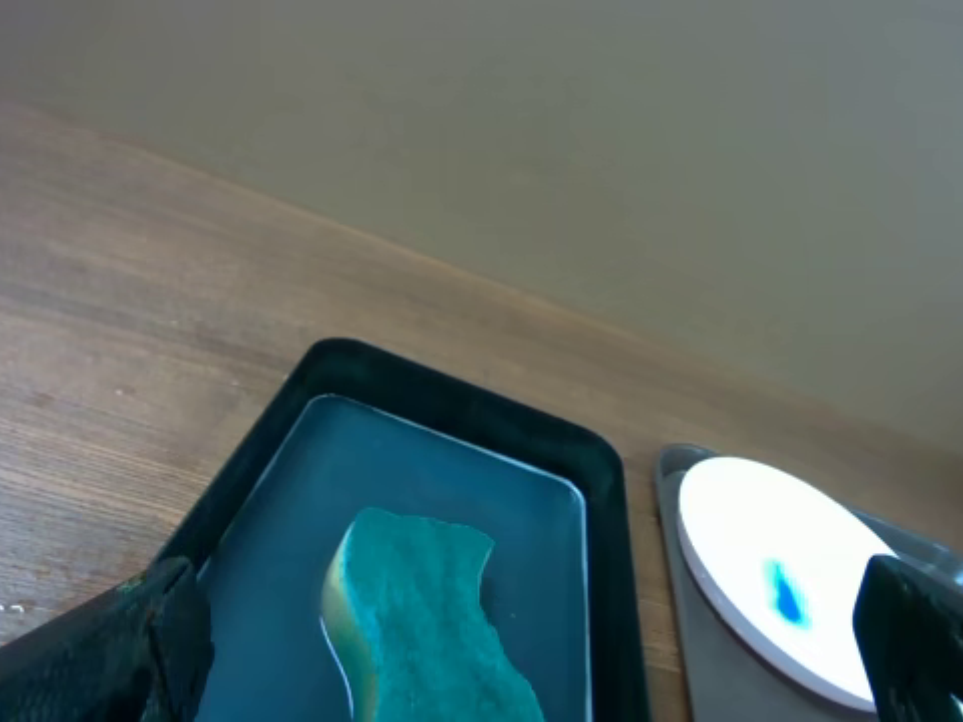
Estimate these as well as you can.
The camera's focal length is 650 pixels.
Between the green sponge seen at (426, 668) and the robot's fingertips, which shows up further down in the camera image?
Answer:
the green sponge seen at (426, 668)
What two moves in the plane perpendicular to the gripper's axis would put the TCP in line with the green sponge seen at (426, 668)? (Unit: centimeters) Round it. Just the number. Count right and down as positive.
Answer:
-4, 13
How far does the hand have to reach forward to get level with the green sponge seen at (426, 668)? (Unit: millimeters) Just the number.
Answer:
94
